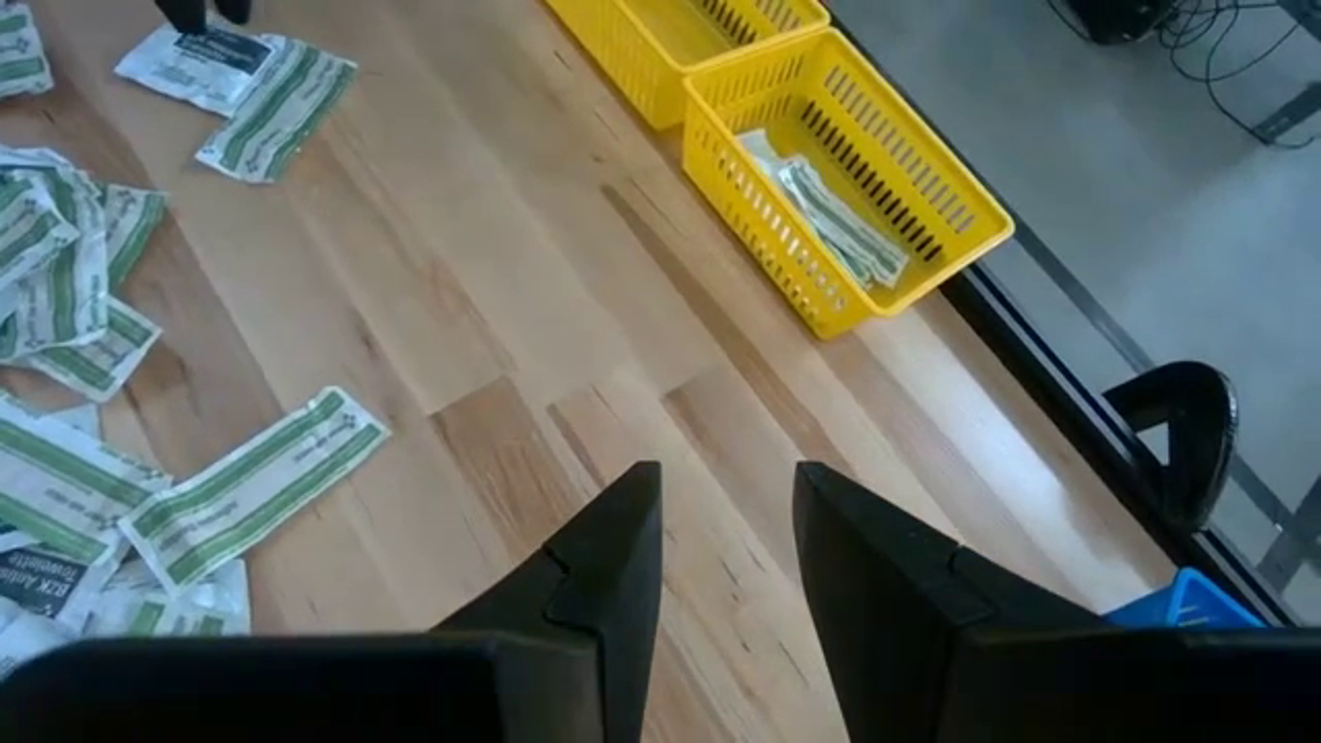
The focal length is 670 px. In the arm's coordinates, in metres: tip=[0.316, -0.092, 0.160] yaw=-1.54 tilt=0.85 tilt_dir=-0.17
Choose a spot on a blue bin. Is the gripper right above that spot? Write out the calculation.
Blue bin: pixel (1189, 605)
Where the gripper would land: (604, 617)
Error right in the picture: about 0.242 m
Error up in the picture: about 0.006 m
Picture right, in the arm's axes = (cos(yaw), sin(yaw)) = (cos(-1.54), sin(-1.54)) = (0.031, -1.000)
Picture up, in the arm's axes = (-sin(yaw), cos(yaw)) = (1.000, 0.031)
Move = error right * picture right + error up * picture up = 0.242 * (0.031, -1.000) + 0.006 * (1.000, 0.031) = (0.014, -0.242) m
Target = tip + move = (0.316, -0.092) + (0.014, -0.242) = (0.330, -0.334) m
Length of the move = sqrt(0.014^2 + (-0.242)^2) = 0.242 m
Lined up (within 0.02 m)? 0.242 >= 0.02, so no
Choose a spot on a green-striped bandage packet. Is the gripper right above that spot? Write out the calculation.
Green-striped bandage packet: pixel (195, 527)
Where the gripper would land: (604, 617)
Error right in the picture: about -0.146 m
Error up in the picture: about 0.023 m
Picture right, in the arm's axes = (cos(yaw), sin(yaw)) = (cos(-1.54), sin(-1.54)) = (0.031, -1.000)
Picture up, in the arm's axes = (-sin(yaw), cos(yaw)) = (1.000, 0.031)
Move = error right * picture right + error up * picture up = -0.146 * (0.031, -1.000) + 0.023 * (1.000, 0.031) = (0.018, 0.147) m
Target = tip + move = (0.316, -0.092) + (0.018, 0.147) = (0.334, 0.055) m
Length of the move = sqrt(0.018^2 + 0.147^2) = 0.148 m
Lined up (within 0.02 m)? 0.148 >= 0.02, so no
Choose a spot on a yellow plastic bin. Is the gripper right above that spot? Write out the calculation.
Yellow plastic bin: pixel (799, 89)
Where the gripper would land: (604, 617)
Error right in the picture: about 0.096 m
Error up in the picture: about 0.287 m
Picture right, in the arm's axes = (cos(yaw), sin(yaw)) = (cos(-1.54), sin(-1.54)) = (0.031, -1.000)
Picture up, in the arm's axes = (-sin(yaw), cos(yaw)) = (1.000, 0.031)
Move = error right * picture right + error up * picture up = 0.096 * (0.031, -1.000) + 0.287 * (1.000, 0.031) = (0.290, -0.087) m
Target = tip + move = (0.316, -0.092) + (0.290, -0.087) = (0.606, -0.179) m
Length of the move = sqrt(0.290^2 + (-0.087)^2) = 0.303 m
Lined up (within 0.02 m)? 0.303 >= 0.02, so no
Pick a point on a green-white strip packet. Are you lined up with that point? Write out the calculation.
Green-white strip packet: pixel (25, 71)
Where the gripper would land: (604, 617)
Error right in the picture: about -0.260 m
Error up in the picture: about 0.208 m
Picture right, in the arm's axes = (cos(yaw), sin(yaw)) = (cos(-1.54), sin(-1.54)) = (0.031, -1.000)
Picture up, in the arm's axes = (-sin(yaw), cos(yaw)) = (1.000, 0.031)
Move = error right * picture right + error up * picture up = -0.260 * (0.031, -1.000) + 0.208 * (1.000, 0.031) = (0.200, 0.266) m
Target = tip + move = (0.316, -0.092) + (0.200, 0.266) = (0.516, 0.174) m
Length of the move = sqrt(0.200^2 + 0.266^2) = 0.333 m
Lined up (within 0.02 m)? 0.333 >= 0.02, so no
